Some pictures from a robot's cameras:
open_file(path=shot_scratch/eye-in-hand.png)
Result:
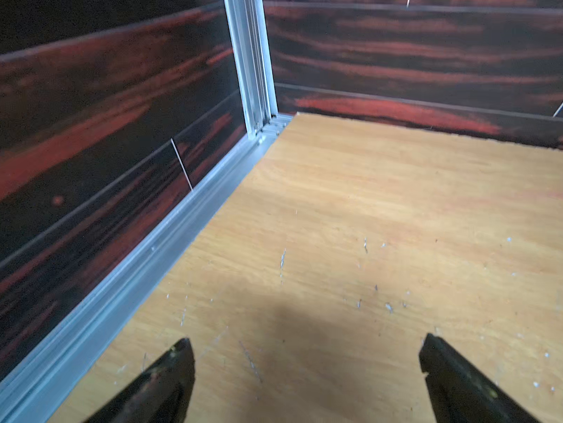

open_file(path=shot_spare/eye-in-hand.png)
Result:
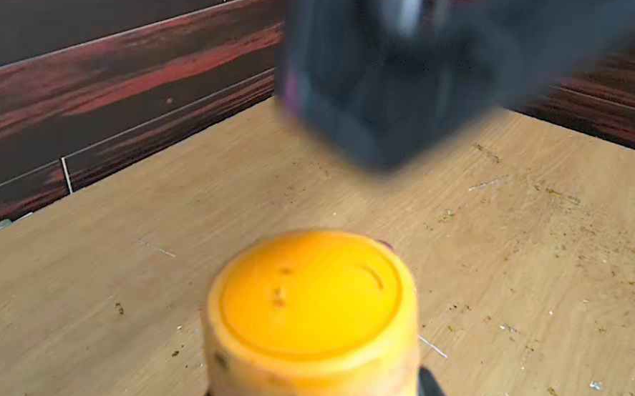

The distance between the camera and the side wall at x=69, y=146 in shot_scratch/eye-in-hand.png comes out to twenty-four centimetres.
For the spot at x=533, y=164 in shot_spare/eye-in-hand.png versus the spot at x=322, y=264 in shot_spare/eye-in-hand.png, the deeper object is the spot at x=533, y=164 in shot_spare/eye-in-hand.png.
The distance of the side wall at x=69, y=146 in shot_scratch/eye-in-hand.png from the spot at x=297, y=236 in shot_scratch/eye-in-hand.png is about twenty-two centimetres.
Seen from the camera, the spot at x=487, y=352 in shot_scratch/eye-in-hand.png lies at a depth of sixteen centimetres.
